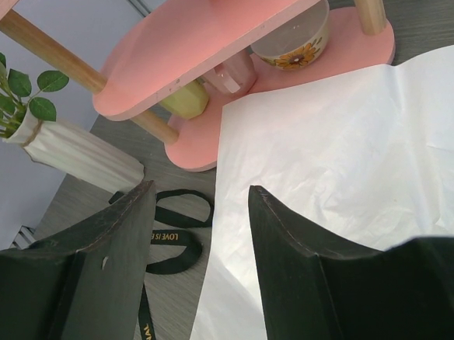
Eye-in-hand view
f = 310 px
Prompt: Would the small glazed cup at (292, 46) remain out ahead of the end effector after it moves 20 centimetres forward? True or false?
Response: True

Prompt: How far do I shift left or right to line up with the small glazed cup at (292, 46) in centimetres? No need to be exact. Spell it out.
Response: Right: eleven centimetres

